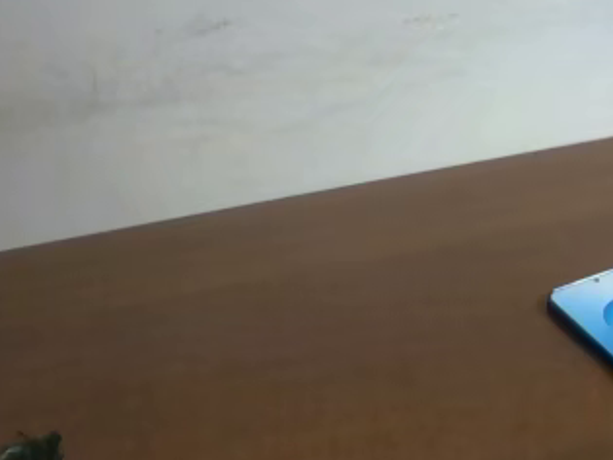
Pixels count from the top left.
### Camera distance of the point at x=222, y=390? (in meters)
0.387 meters

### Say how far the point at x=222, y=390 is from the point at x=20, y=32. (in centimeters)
36.6 centimeters

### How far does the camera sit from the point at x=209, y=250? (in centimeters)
55.8 centimeters

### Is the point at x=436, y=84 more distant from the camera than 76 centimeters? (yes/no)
No

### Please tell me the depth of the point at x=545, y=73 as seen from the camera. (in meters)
0.590 meters

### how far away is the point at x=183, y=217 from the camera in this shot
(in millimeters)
634 millimeters

